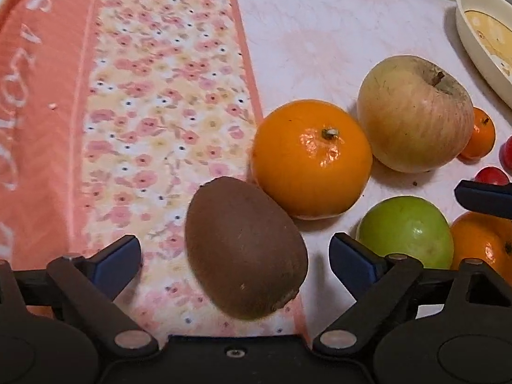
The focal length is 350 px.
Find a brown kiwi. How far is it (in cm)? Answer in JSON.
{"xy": [245, 248], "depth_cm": 14.0}
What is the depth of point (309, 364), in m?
0.052
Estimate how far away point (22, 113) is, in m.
0.172
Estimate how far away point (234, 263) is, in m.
0.138
